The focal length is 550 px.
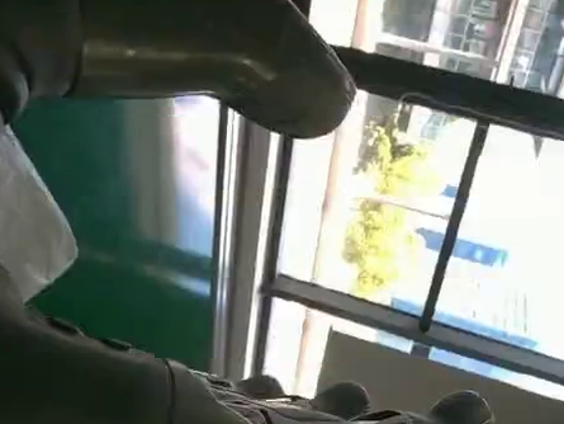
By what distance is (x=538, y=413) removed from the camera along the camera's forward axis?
1759 mm

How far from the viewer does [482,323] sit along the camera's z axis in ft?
6.786

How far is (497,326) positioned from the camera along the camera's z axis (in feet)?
6.713

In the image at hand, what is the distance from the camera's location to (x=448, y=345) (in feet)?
6.752

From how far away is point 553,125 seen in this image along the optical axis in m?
1.723
